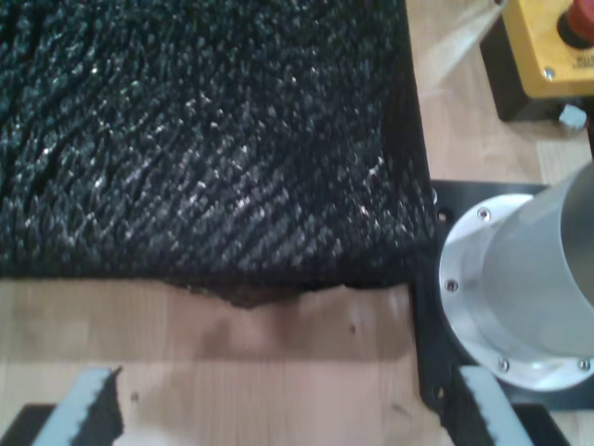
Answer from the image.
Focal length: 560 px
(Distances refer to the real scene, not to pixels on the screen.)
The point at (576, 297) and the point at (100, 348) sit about 25 centimetres from each other.
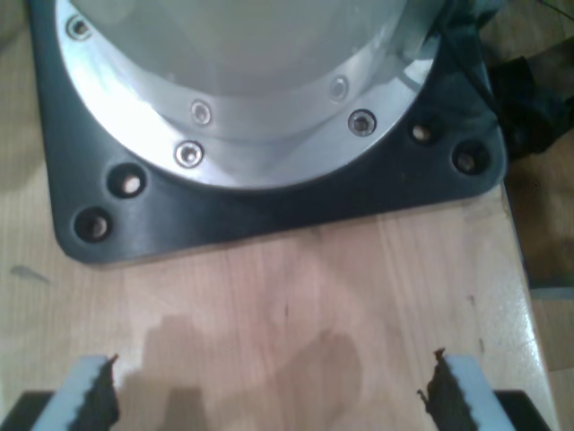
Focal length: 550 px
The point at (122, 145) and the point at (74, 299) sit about 5 centimetres from each other.
